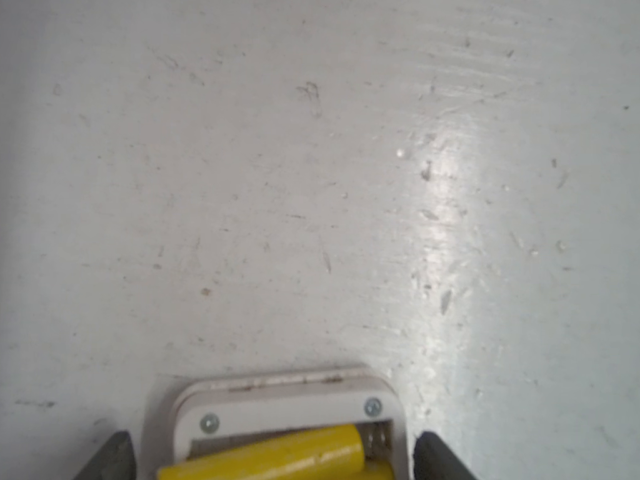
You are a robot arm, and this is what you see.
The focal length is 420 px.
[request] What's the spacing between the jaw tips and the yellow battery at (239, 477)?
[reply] Roughly 0.010 metres
